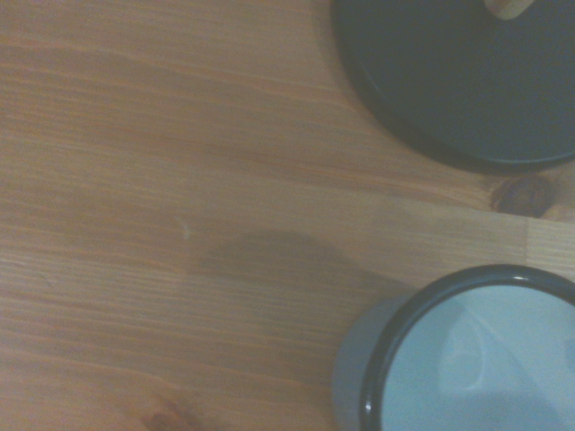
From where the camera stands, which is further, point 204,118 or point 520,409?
point 204,118

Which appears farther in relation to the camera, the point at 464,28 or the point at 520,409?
the point at 464,28

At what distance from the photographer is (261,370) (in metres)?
0.225

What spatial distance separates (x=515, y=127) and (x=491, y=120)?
0.011 meters

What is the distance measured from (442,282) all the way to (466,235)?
0.301ft

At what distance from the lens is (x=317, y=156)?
244 millimetres

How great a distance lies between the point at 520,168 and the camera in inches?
9.45

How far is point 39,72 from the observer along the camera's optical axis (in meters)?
0.239

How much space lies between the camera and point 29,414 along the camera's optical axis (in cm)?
21.4

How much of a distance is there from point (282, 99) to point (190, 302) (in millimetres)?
99

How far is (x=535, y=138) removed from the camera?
0.240 m

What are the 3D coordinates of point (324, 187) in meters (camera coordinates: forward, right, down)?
(0.242, 0.018, -0.016)

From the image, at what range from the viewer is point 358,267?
0.237m

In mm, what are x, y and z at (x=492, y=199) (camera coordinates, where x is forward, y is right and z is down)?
(248, 94, -10)

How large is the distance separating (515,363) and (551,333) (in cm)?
1.4

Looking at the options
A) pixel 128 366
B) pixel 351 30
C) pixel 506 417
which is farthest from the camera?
pixel 351 30

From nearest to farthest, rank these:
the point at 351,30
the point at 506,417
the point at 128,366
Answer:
1. the point at 506,417
2. the point at 128,366
3. the point at 351,30

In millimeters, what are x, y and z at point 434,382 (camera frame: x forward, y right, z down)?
(163, 44, 48)

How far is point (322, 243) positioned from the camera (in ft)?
0.777

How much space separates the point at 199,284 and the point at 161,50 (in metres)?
0.107

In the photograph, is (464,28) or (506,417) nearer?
(506,417)

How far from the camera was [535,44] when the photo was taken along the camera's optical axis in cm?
24.8

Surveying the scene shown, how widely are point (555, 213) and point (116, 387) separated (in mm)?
205
